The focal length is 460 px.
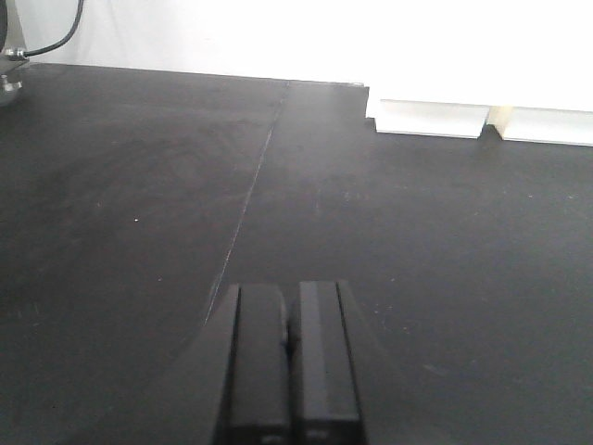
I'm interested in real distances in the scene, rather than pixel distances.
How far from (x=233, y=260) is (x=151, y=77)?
19.64 inches

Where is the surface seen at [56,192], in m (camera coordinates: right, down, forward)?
(-0.222, -0.009, 0.443)

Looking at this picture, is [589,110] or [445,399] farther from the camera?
[589,110]

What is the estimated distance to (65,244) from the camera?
376mm

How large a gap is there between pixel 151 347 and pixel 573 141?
21.71 inches

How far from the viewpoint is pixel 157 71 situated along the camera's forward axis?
2.575 ft

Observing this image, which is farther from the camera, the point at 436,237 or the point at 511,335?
the point at 436,237

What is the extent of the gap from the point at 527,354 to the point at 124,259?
29.5 cm

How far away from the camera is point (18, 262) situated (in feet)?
1.16

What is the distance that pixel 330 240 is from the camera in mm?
391

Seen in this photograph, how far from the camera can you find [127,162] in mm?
501

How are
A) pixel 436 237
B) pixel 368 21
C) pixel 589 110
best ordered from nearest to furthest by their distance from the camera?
pixel 436 237
pixel 589 110
pixel 368 21

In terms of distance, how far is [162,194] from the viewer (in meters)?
0.45

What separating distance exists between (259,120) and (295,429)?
0.56 m

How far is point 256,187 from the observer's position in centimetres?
46.3

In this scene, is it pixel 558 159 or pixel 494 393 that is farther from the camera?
pixel 558 159

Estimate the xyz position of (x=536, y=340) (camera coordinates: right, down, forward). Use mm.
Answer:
(166, 92, 305)

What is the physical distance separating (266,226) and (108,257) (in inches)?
5.19

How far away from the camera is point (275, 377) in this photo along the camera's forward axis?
0.08 metres

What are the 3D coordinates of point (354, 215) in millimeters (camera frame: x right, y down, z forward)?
(63, 13, 425)

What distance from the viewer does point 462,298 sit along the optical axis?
336 millimetres

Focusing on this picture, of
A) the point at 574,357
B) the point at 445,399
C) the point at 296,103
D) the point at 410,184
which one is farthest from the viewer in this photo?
the point at 296,103

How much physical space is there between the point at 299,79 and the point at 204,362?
0.74 m
